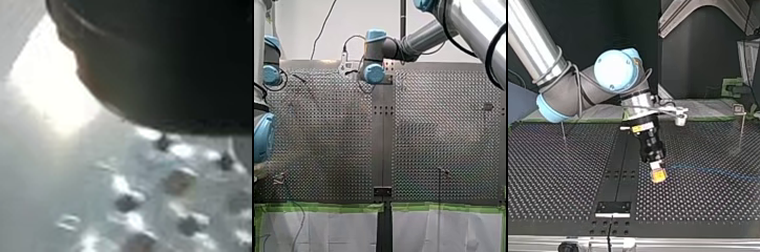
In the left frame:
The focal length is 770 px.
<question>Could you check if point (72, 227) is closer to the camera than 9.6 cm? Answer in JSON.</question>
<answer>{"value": false}</answer>
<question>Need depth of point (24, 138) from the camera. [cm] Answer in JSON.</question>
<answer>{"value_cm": 23.1}</answer>
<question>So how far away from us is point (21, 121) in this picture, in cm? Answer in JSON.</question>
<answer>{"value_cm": 23.5}</answer>
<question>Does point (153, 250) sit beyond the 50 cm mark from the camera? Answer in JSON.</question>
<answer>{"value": false}</answer>
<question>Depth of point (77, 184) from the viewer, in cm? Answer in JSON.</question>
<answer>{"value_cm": 21.5}</answer>
